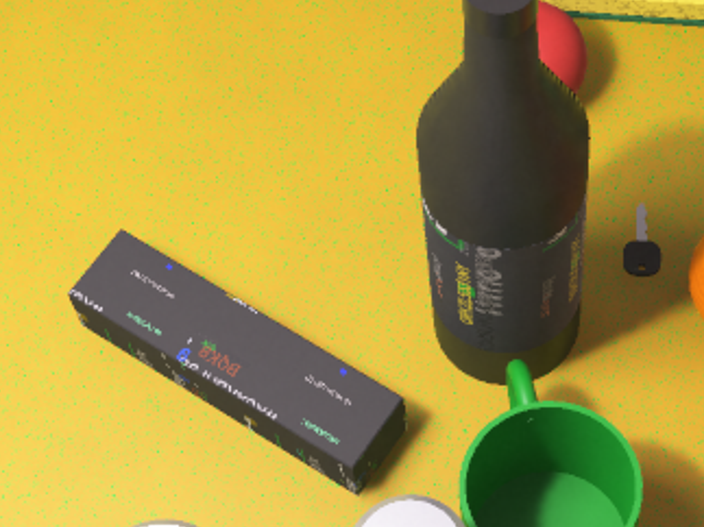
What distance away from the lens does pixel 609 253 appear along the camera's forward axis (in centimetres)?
103.3

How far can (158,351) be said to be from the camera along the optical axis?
98.9 cm

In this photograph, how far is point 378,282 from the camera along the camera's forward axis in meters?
1.036

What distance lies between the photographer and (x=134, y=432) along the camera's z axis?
1.008 metres

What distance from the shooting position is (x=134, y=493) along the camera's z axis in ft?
3.259

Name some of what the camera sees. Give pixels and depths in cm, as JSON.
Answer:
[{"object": "key", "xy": [641, 249], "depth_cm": 102.9}]

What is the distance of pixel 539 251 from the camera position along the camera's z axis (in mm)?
878

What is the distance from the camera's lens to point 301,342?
98.0 centimetres
